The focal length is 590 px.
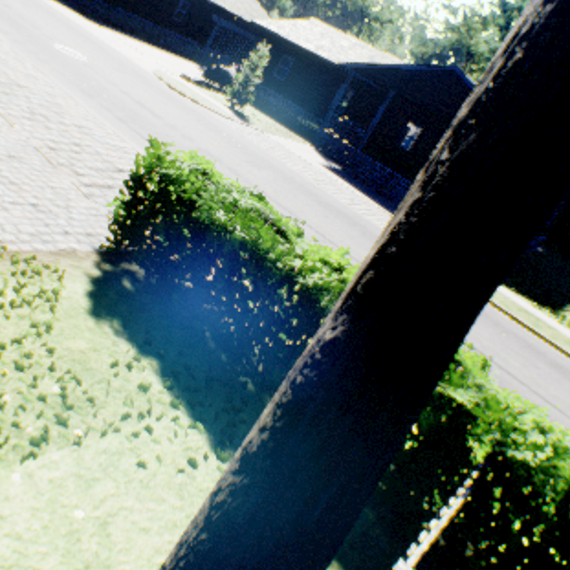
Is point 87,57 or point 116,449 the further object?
point 87,57

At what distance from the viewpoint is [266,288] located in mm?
7177

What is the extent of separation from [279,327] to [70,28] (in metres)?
24.7

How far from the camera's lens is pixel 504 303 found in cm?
1938

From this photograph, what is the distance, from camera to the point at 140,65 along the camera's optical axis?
1036 inches

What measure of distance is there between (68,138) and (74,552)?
31.2 feet

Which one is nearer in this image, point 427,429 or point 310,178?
point 427,429

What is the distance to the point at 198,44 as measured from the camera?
148ft

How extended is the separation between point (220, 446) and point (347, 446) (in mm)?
3620

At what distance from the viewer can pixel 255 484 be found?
310 centimetres

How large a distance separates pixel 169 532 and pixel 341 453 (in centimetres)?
272

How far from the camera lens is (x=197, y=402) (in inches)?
261

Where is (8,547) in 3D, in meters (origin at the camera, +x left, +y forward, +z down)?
(1.91, 4.18, 1.75)

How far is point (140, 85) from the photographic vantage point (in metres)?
21.8

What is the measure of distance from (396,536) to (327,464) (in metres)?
4.16

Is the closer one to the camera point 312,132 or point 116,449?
point 116,449

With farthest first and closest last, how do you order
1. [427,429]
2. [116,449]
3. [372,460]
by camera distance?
[427,429]
[116,449]
[372,460]

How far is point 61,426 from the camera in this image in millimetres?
5317

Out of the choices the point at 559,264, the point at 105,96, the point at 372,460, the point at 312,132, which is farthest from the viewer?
the point at 559,264

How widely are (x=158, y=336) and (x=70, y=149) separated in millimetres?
5954

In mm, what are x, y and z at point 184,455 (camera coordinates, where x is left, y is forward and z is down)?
(994, 5871, 1585)

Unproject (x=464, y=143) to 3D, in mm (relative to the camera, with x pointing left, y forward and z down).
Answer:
(-746, 2466, -606)

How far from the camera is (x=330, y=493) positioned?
2.97m
